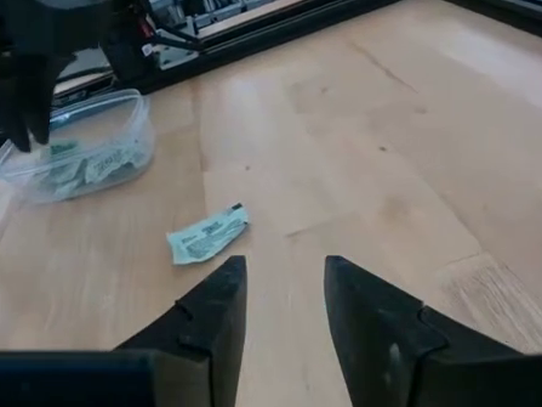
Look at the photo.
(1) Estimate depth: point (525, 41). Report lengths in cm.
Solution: 34.3
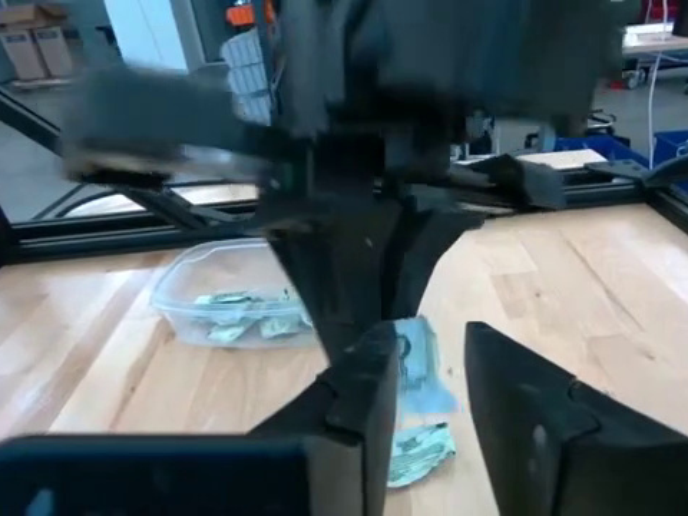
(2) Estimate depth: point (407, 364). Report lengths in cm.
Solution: 16.0
